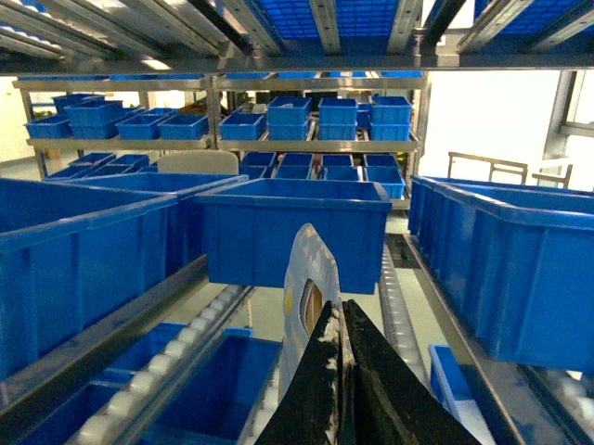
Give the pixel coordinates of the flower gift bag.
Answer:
[306, 269]

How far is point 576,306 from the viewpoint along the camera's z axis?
400 millimetres

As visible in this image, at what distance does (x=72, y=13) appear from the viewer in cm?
66.8

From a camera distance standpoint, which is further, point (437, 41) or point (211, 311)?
point (437, 41)

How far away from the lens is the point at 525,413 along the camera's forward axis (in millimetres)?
362

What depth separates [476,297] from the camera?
0.477 meters

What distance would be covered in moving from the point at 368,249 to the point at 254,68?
61.2 centimetres

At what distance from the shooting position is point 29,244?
0.372 metres

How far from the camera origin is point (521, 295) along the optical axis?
1.333ft

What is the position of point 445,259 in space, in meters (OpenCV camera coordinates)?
(0.239, 0.048, 0.649)

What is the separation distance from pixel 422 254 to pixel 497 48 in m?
0.527

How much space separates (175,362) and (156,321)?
0.074 m

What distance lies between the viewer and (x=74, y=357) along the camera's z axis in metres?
0.417

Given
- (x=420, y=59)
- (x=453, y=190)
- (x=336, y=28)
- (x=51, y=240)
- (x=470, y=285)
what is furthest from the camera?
(x=420, y=59)

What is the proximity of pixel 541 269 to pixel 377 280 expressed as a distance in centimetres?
32.1

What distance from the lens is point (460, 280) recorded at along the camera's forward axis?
1.823 feet

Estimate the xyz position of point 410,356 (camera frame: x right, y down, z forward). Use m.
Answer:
(0.140, 0.171, 0.510)

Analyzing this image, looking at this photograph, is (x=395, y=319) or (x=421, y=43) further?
(x=421, y=43)
